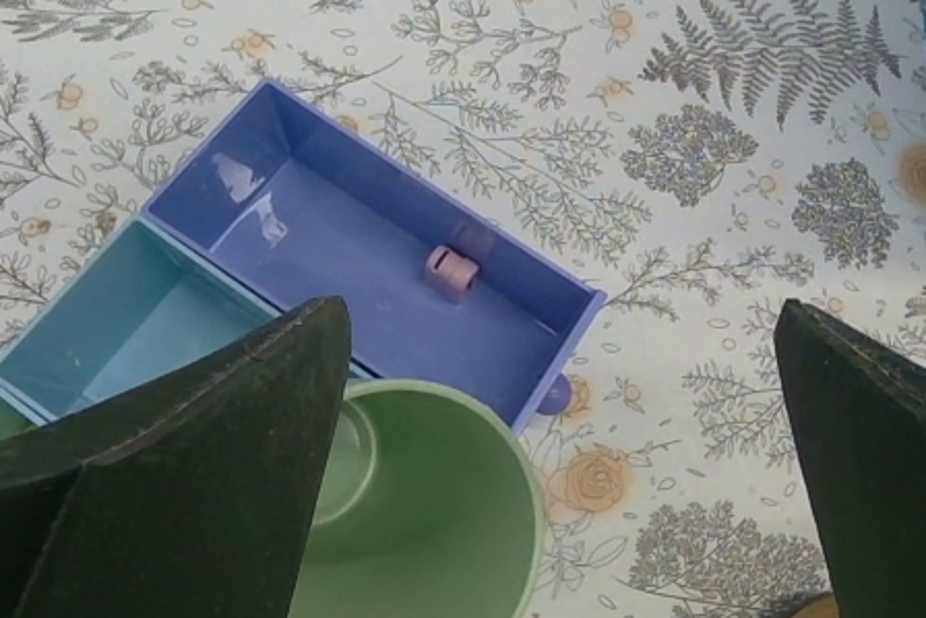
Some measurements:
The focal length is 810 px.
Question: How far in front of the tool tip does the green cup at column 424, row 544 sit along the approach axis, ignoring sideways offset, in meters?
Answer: 0.008 meters ahead.

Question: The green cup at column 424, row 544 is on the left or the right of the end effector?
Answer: Looks like left.

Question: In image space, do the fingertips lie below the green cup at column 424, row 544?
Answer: No.

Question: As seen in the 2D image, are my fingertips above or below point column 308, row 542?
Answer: The fingertips appear above point column 308, row 542 in the 2D image.

